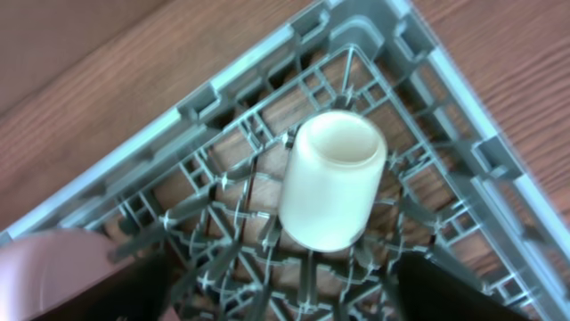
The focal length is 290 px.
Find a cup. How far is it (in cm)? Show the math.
Position in the image: (331, 183)
Endpoints: (287, 166), (376, 192)
Span in pixels = √((376 - 287)² + (192 - 166)²) = 93 px
Physical span ≈ 6.0 cm
Depth = focal length · physical span / span in pixels = 290 · 6.0 / 93 = 18.7 cm
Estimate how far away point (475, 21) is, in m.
0.275
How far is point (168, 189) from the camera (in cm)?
30.4
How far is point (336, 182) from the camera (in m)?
0.173
